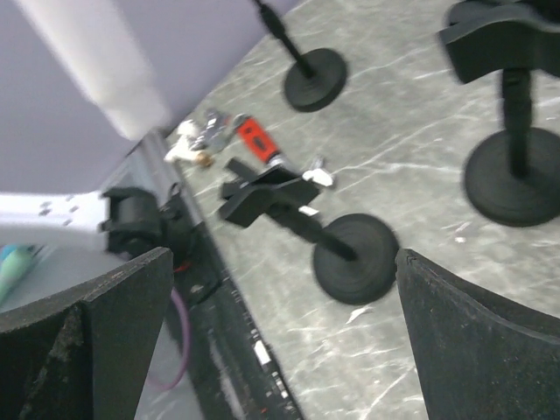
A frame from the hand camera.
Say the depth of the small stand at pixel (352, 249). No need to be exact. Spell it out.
seventeen inches
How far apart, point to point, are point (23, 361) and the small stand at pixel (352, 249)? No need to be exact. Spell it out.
fifteen inches
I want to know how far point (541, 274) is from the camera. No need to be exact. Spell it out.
fourteen inches
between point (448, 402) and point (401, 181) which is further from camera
point (401, 181)
